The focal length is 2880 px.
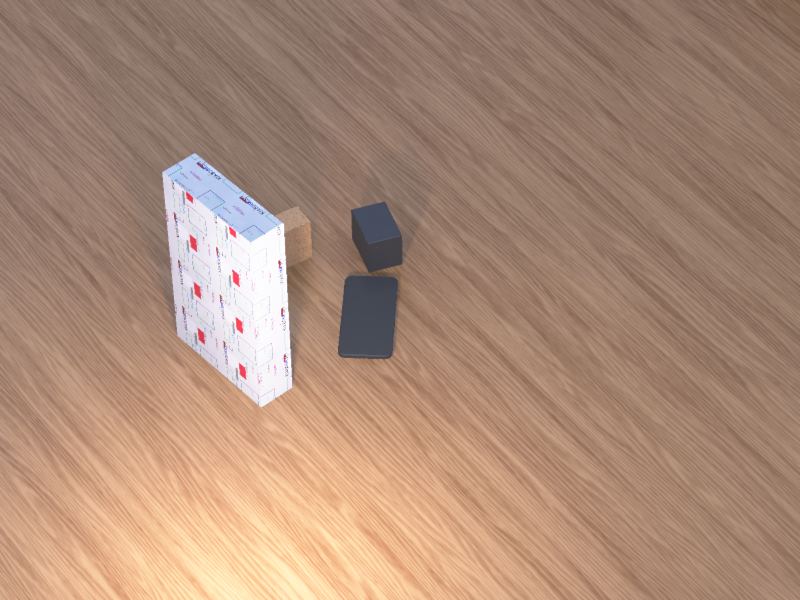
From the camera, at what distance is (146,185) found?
14.132ft

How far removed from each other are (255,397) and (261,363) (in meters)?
0.075

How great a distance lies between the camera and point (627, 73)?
4.476 metres

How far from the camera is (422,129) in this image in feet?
14.401

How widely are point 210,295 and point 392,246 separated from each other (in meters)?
0.336

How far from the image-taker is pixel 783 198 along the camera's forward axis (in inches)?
168.26

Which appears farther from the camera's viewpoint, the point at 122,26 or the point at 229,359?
the point at 122,26

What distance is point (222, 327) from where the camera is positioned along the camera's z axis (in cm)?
395.6

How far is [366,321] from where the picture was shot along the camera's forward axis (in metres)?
4.091

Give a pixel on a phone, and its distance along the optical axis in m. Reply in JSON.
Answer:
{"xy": [368, 317], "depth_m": 4.097}

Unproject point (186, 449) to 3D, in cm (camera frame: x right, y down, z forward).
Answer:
(-29.2, 20.4, 393.4)

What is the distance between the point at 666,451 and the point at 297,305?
0.584 m

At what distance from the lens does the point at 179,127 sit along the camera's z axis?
439.8 centimetres

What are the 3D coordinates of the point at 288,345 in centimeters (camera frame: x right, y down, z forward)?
(-15.3, 6.2, 395.1)

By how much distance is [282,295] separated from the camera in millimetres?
3876

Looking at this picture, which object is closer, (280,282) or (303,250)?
(280,282)

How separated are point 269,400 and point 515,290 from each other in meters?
0.409
